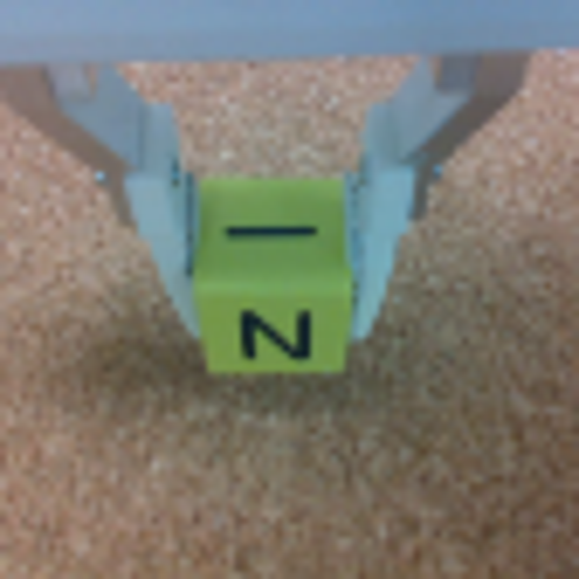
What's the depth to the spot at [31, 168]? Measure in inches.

10.1 in

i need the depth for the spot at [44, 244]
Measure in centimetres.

23.7 cm

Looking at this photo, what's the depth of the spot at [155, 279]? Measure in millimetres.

228 mm

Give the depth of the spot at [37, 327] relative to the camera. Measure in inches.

8.6 in

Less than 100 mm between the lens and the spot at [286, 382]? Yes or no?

no

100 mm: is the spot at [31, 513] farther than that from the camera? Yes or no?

yes

